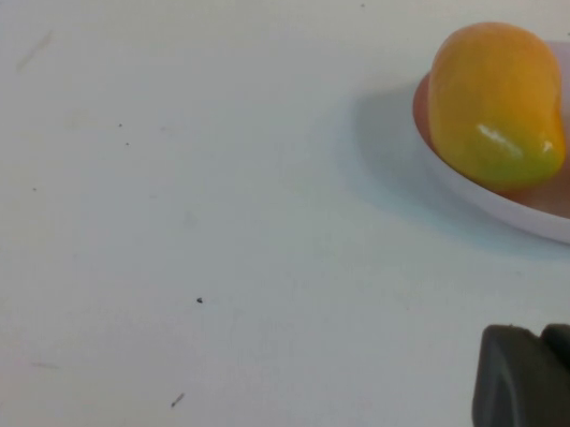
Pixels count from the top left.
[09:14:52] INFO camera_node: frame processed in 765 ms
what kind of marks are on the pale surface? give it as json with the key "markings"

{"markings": "small dark specks and faint scuffs"}

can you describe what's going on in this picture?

a yellow-orange fruit, which looks like a mango, sits on a plate at the upper right, partly cut off by the frame. the rest is mostly a pale, scuffed surface with a few dark specks. a dark gripper finger pokes in at the bottom right corner.

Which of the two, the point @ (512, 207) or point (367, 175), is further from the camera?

point (367, 175)

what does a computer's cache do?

it keeps recently or often used data close at hand so it can be fetched faster.

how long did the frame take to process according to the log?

it took 765 ms.

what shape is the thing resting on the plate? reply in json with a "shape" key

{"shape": "rounded oval"}

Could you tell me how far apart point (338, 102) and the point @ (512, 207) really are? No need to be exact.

~14 centimetres

